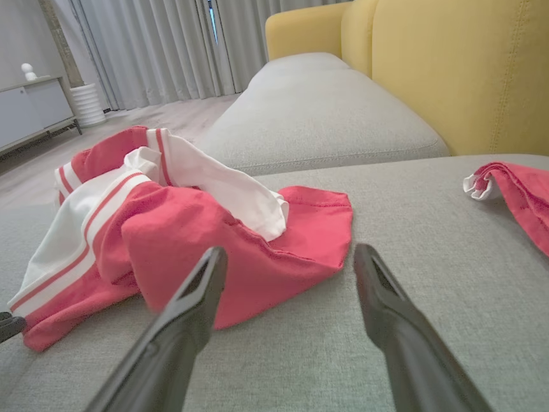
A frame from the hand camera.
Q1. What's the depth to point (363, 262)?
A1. about 4 inches

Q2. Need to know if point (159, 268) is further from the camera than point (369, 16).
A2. nope

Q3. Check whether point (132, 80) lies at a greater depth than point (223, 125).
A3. yep

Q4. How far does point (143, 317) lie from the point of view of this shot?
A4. about 9 inches

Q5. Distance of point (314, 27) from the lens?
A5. about 98 inches

